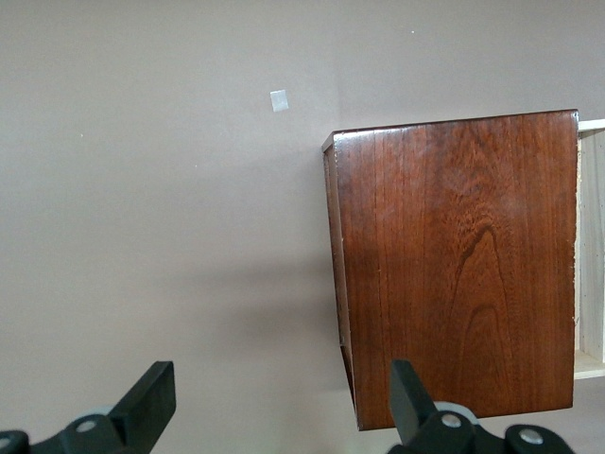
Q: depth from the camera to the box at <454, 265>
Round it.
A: 0.40 m.
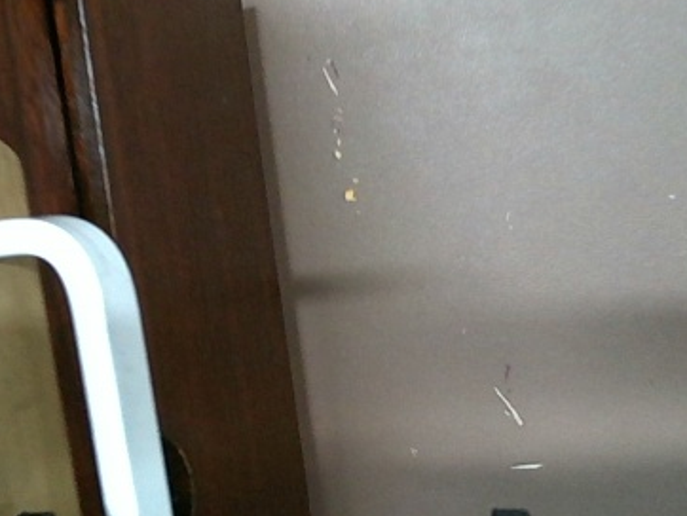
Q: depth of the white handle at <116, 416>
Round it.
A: 0.15 m.
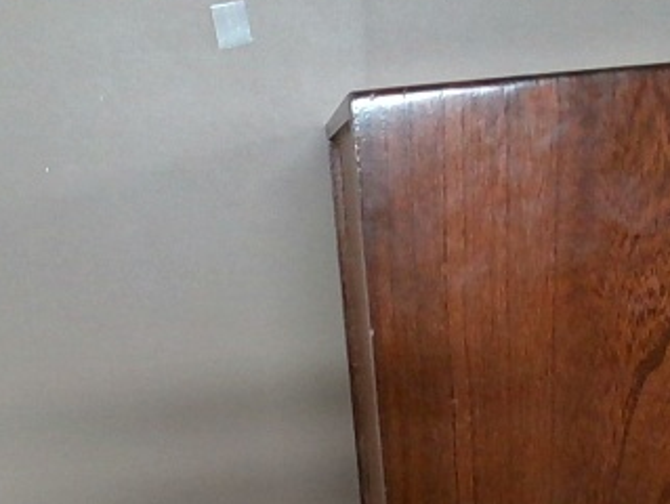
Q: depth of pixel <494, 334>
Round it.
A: 0.39 m.
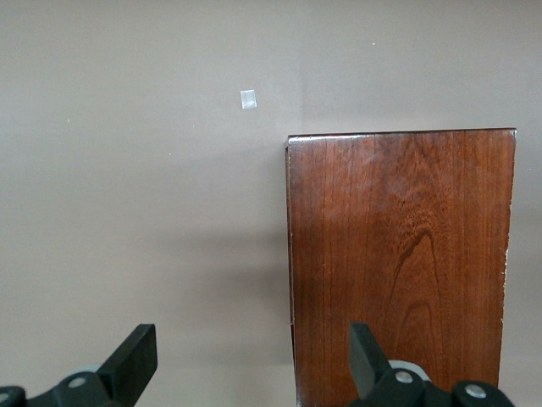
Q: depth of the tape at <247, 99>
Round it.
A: 0.56 m.
